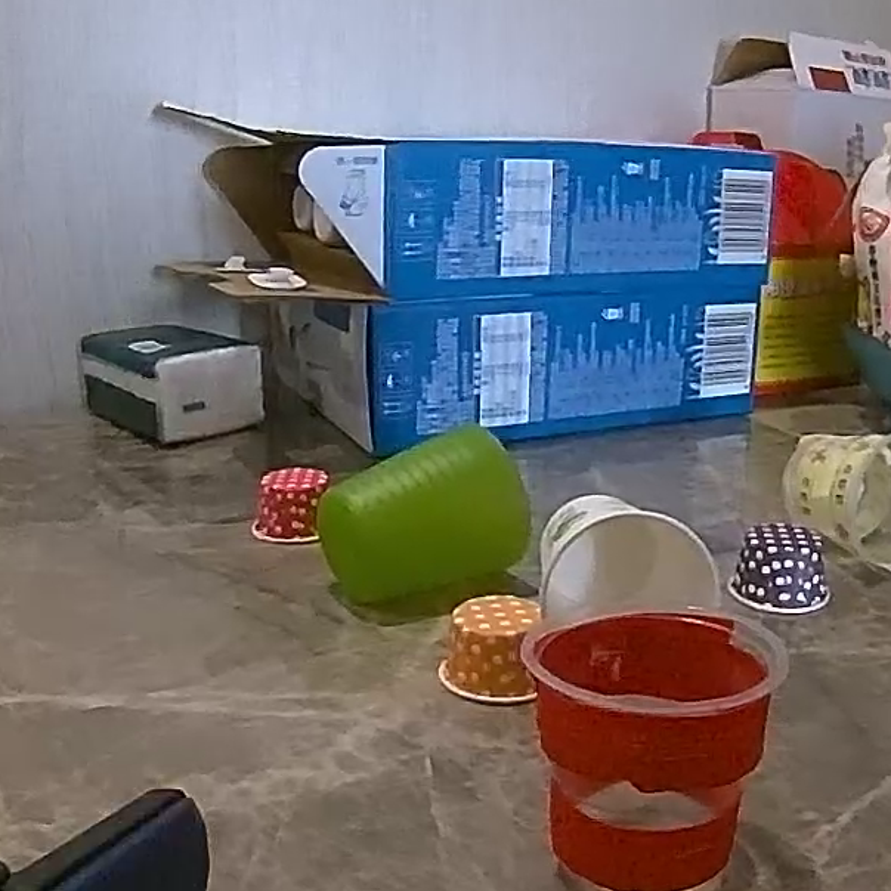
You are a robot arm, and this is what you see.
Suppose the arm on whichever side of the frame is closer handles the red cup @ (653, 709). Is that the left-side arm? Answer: no
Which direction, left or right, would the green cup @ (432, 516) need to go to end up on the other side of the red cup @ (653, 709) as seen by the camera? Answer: right
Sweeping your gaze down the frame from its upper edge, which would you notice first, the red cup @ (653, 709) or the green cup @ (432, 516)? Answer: the green cup
